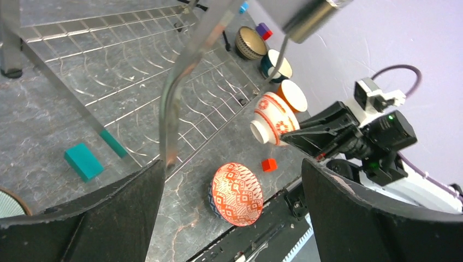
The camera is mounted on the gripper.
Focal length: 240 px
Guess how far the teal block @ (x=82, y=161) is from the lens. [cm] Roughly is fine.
33 centimeters

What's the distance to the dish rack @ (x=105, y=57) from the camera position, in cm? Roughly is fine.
45 centimeters

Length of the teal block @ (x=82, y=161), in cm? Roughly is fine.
5 centimeters

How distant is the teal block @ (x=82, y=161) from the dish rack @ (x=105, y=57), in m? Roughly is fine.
0.23 meters

